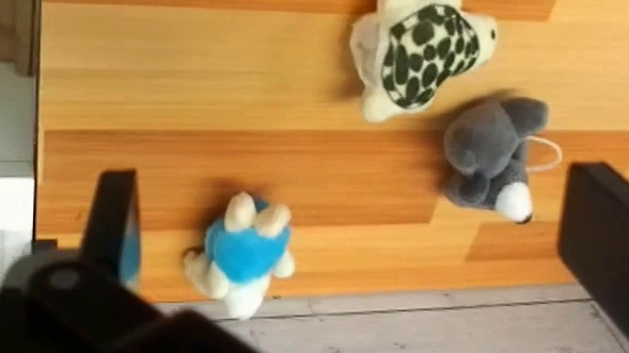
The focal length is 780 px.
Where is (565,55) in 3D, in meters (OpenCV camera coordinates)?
(0.103, -0.051, 0.337)

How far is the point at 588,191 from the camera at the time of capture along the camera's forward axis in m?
0.158

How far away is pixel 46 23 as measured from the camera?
268 mm

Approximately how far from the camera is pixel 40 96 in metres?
0.285

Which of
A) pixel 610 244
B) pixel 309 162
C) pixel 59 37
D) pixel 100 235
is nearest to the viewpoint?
pixel 100 235

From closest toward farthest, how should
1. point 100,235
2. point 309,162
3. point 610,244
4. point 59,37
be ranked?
point 100,235 → point 610,244 → point 59,37 → point 309,162

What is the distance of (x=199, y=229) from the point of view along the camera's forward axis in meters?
0.348

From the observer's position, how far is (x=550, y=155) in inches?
14.67

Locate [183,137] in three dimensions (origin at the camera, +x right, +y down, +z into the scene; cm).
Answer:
(-5.3, -1.6, 31.4)

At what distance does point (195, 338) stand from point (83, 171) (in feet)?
0.773

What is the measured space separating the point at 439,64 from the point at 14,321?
0.221 meters

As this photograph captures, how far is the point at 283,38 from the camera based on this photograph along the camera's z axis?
0.295 meters

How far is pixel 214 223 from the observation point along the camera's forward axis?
0.342 metres

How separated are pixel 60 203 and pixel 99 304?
228mm

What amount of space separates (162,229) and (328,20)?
120 millimetres

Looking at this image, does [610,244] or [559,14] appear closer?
[610,244]

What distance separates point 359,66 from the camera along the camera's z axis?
303 millimetres

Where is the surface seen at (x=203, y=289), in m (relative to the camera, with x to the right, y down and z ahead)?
(-0.051, 0.051, 0.356)

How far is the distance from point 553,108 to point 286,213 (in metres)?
0.126

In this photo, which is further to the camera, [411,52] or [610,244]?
[411,52]

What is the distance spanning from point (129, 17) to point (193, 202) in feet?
0.310

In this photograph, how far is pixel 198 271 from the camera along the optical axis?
351 millimetres
